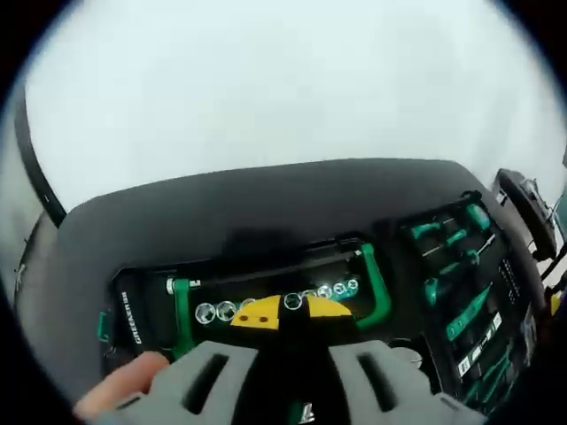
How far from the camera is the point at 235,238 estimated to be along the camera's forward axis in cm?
18.1

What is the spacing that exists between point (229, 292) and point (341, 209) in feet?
0.504

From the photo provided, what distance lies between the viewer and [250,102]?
0.246m

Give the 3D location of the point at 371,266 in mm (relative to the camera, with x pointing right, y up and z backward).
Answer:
(74, -48, -148)

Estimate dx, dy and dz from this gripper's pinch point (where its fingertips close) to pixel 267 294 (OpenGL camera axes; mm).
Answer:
(-12, -11, -6)

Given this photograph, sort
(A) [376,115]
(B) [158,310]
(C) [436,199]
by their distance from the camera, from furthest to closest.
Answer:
(A) [376,115], (C) [436,199], (B) [158,310]

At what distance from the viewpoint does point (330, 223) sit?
0.641 feet

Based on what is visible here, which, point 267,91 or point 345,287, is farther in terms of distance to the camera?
point 267,91

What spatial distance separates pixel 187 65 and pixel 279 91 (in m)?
0.149

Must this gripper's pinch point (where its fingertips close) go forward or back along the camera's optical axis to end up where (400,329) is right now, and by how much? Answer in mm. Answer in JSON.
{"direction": "back", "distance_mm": 22}

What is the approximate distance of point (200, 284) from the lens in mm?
133

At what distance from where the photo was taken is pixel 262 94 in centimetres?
24.0

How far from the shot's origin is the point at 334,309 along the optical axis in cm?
8.9

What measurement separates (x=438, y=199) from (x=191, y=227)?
0.354m

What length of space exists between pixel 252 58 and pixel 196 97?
10.0cm

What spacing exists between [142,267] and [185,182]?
0.181 metres

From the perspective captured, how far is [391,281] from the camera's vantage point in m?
0.136

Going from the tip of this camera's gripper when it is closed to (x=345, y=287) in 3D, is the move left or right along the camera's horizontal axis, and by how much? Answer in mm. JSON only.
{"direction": "right", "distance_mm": 48}

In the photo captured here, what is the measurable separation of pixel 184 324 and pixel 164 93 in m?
0.299

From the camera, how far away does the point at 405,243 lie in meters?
0.163

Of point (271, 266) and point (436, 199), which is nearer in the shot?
point (271, 266)

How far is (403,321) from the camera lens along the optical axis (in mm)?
107

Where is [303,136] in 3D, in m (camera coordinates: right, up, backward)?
(0.028, 0.129, -0.304)

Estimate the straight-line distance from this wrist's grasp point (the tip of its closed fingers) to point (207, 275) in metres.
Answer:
0.065

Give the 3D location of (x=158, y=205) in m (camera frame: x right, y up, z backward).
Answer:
(-0.194, 0.009, -0.234)

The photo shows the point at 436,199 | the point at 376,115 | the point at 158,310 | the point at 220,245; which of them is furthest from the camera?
the point at 376,115

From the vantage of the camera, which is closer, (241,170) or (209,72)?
(209,72)
